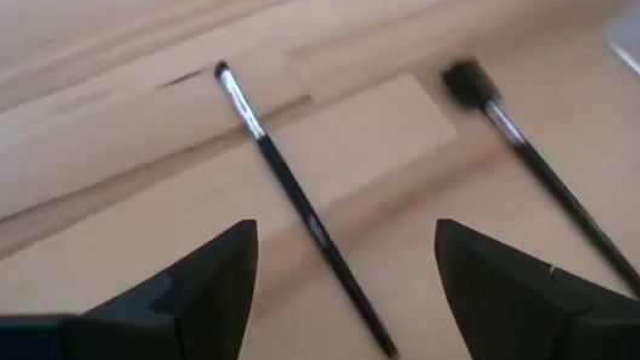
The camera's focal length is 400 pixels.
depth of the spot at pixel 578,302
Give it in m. Depth: 0.064 m.
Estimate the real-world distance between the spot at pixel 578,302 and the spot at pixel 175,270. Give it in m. That's roughly 0.070 m.
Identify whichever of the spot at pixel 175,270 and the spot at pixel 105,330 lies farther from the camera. The spot at pixel 175,270 is further away.
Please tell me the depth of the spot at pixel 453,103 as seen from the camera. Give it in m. About 0.194 m.
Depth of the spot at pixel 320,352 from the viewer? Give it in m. Approximately 0.147 m.
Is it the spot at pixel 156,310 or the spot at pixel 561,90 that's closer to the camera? The spot at pixel 156,310, by the look of it.
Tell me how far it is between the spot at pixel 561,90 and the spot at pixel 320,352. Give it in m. That's roughly 0.174 m.
